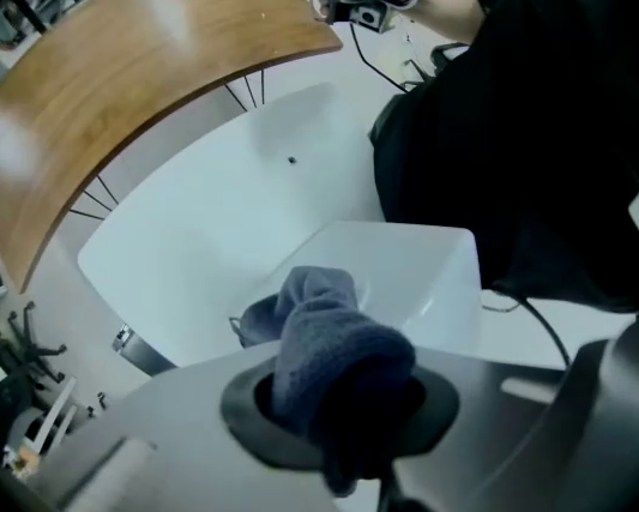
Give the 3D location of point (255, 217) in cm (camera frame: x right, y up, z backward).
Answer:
(-11.1, 6.6, -30.0)

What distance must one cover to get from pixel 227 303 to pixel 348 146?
15.60 inches

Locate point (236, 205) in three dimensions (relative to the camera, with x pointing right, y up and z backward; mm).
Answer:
(-141, 85, -285)

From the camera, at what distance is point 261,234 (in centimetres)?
30.7

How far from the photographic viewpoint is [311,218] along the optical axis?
1.108 feet

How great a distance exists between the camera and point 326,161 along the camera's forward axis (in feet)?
1.11

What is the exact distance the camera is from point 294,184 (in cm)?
32.0

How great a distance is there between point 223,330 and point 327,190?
0.33 m

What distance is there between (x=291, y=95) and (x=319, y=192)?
0.22m

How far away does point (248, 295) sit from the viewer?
0.30 meters

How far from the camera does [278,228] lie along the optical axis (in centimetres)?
31.7

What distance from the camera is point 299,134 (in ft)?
1.02

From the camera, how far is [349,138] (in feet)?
1.15

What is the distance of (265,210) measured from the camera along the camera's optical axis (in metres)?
0.30

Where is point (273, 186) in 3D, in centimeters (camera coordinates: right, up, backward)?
(-8.2, 12.5, -30.7)
